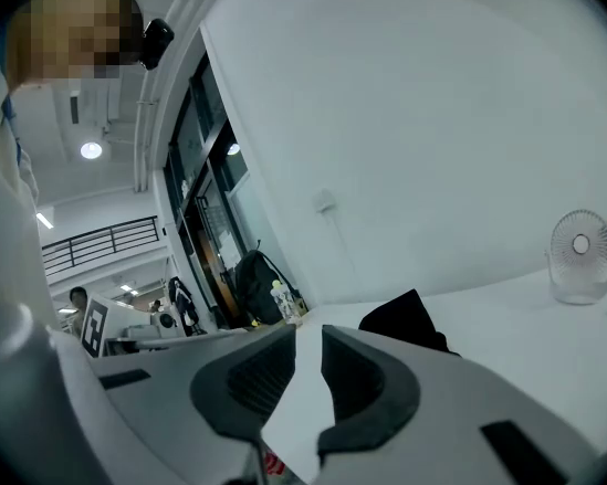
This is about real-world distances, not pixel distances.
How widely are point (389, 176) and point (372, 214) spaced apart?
0.17 m

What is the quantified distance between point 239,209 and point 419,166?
1870 mm

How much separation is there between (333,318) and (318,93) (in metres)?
1.04

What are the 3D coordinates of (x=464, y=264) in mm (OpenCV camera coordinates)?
(580, 78, 451)

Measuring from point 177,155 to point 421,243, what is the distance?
4913 millimetres

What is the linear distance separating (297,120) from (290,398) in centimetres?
110.5

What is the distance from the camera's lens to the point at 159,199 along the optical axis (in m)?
3.66

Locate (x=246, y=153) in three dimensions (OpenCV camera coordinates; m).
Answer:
(-0.388, -0.599, 1.017)

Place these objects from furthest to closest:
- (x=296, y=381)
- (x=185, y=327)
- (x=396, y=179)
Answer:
(x=185, y=327), (x=396, y=179), (x=296, y=381)

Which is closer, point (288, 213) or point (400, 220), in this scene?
point (400, 220)

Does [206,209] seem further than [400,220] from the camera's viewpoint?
Yes

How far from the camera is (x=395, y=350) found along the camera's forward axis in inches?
2.56

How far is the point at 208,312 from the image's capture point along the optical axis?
3709 millimetres

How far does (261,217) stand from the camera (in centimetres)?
166.8

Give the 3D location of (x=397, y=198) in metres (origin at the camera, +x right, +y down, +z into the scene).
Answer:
(0.352, -0.168, 0.563)

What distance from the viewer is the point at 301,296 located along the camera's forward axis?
1011mm

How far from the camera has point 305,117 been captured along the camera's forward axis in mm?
711

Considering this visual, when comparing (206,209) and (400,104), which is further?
(206,209)

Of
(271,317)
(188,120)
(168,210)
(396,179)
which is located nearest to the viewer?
(396,179)

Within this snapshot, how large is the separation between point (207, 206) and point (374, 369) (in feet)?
9.83

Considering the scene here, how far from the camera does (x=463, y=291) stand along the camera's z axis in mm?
392

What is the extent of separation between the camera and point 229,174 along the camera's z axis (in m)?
1.99

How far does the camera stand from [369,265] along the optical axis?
0.70 m
